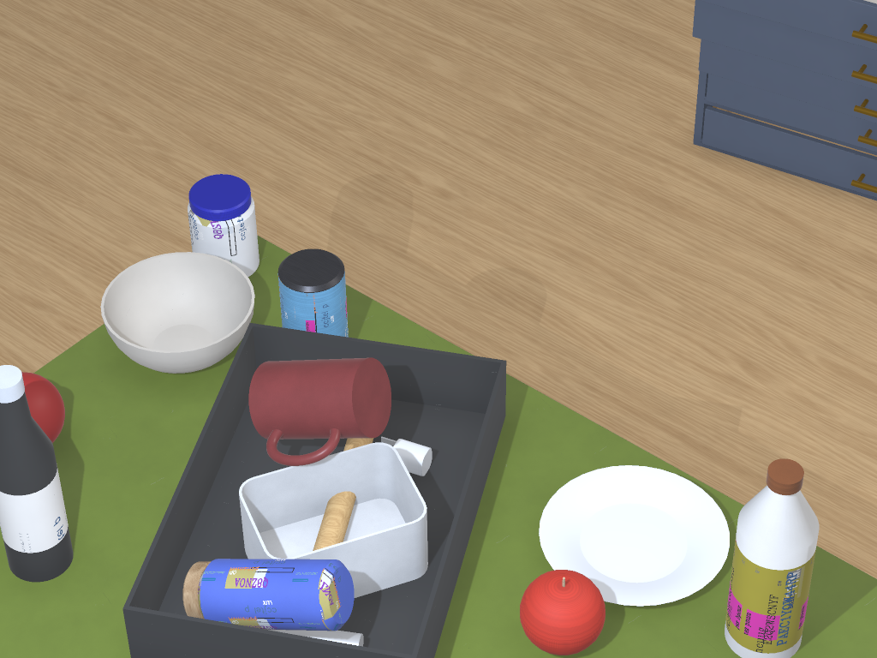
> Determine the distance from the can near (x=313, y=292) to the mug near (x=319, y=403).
0.6 ft
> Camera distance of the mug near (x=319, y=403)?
6.4 ft
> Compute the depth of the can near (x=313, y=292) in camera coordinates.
6.8 ft
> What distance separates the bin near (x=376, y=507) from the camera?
6.6 ft
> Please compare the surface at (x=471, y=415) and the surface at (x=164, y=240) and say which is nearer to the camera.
The surface at (x=471, y=415)
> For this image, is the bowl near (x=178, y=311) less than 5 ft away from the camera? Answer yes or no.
No
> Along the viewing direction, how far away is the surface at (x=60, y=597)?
6.4 ft
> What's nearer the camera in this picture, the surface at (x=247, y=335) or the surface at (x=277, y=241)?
The surface at (x=247, y=335)
